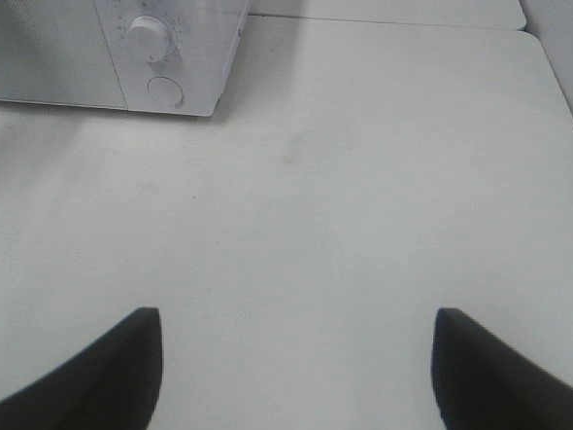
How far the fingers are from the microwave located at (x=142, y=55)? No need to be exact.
40 cm.

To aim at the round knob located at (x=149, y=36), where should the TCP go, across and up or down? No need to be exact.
Left by 13 cm, up by 7 cm.

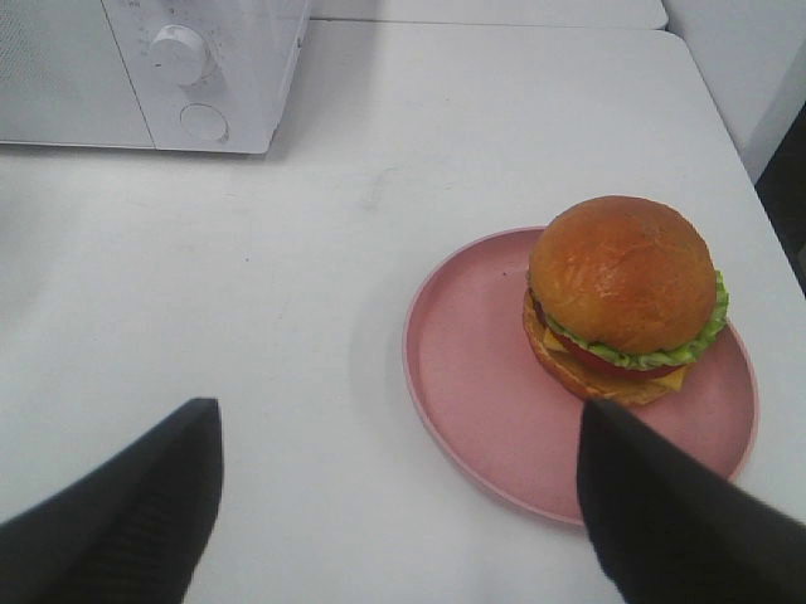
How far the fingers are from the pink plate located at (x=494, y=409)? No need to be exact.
27 cm.

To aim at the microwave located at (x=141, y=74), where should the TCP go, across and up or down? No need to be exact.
Left by 18 cm, up by 5 cm.

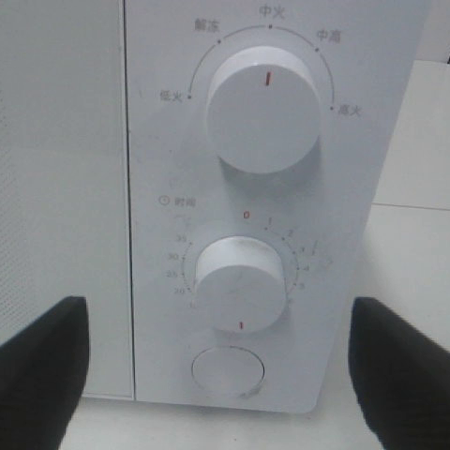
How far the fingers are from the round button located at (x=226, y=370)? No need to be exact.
12 cm.

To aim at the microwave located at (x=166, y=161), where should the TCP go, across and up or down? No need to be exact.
Left by 2 cm, up by 3 cm.

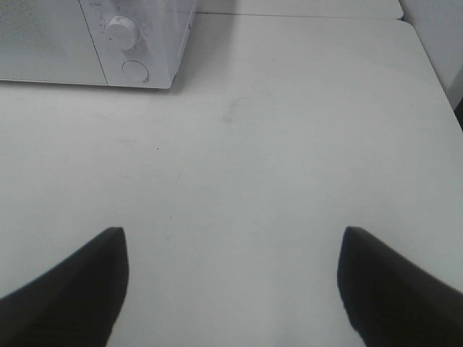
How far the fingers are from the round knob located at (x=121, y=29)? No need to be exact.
39 cm.

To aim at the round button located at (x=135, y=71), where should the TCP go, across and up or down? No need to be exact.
Left by 12 cm, up by 1 cm.

